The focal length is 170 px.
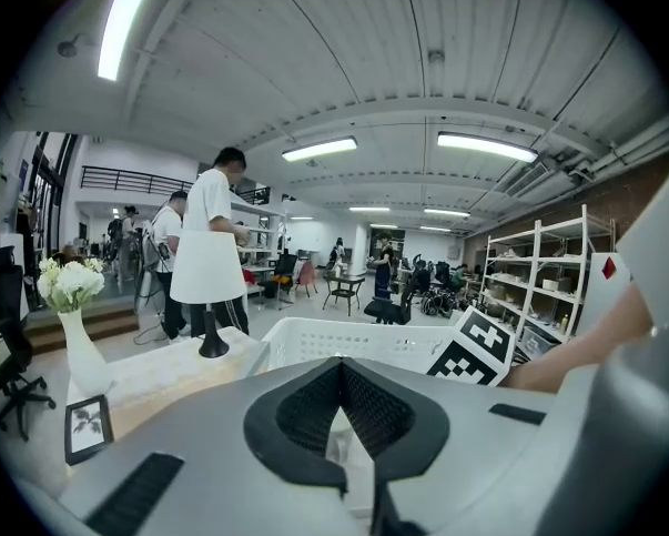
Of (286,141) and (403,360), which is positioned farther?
(286,141)

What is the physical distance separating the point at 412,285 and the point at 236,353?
1.958 metres

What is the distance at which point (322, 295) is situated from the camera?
3896 mm

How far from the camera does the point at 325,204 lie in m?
4.936

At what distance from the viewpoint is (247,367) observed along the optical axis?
14.6 cm

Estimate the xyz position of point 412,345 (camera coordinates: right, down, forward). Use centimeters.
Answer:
(14.7, 14.6, 28.1)

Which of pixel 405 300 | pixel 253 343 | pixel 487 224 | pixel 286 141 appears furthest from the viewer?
pixel 487 224

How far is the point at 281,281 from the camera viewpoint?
2918 millimetres

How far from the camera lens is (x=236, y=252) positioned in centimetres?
43.5

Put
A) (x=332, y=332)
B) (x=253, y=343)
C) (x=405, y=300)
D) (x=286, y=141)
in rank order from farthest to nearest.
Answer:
(x=286, y=141) > (x=405, y=300) > (x=253, y=343) > (x=332, y=332)

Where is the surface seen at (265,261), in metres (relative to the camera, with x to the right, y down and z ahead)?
(-1.510, -0.153, 3.548)

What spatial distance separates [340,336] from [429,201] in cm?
505.4

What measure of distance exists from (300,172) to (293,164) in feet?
1.240

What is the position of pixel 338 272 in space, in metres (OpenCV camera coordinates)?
(0.078, 0.079, 2.964)

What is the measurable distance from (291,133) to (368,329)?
267.0 cm

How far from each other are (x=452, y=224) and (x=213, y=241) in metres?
5.721

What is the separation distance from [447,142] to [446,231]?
12.335 ft

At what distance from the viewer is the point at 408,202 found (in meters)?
4.446

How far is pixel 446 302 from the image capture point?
3.182m

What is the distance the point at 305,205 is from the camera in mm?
4973

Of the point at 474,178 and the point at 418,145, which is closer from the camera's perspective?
the point at 418,145

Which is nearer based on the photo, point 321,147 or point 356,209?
point 321,147

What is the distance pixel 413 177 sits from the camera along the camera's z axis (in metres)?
3.001
